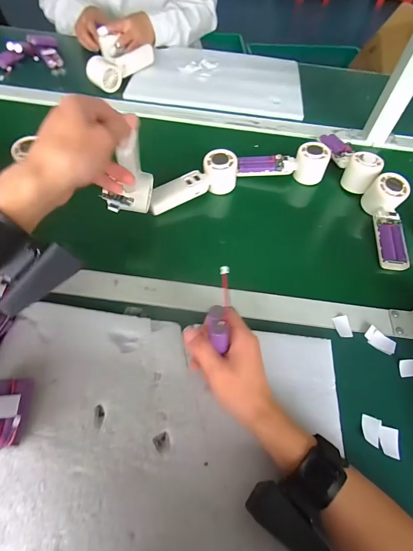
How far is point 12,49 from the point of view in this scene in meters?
0.714

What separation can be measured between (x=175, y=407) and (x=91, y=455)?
0.314 ft

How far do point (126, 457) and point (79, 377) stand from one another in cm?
10.4

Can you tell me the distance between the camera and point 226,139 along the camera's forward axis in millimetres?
650

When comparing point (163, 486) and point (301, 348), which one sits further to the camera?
point (301, 348)

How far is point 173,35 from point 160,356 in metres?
0.852

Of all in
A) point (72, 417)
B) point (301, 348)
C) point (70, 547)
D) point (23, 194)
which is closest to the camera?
point (23, 194)

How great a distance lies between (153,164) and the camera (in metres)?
0.710

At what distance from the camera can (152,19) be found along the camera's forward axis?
749 mm

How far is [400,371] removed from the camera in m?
0.385

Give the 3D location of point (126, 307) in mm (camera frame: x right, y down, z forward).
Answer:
(-107, 43, 411)

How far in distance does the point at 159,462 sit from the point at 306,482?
142mm

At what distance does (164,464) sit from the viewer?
1.018 ft

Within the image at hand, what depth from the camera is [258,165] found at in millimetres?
560

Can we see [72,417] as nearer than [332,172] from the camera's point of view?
Yes

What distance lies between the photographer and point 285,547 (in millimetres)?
268

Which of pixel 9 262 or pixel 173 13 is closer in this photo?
pixel 9 262

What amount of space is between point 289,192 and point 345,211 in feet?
0.383

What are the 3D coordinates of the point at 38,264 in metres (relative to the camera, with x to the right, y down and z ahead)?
(-0.131, -0.008, 0.238)

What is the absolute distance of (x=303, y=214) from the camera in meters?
0.595

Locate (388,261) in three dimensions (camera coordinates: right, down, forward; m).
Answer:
(0.279, -0.022, 0.467)

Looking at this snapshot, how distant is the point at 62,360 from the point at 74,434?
0.278ft

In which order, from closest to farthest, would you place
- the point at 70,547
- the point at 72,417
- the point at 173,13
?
the point at 70,547 < the point at 72,417 < the point at 173,13
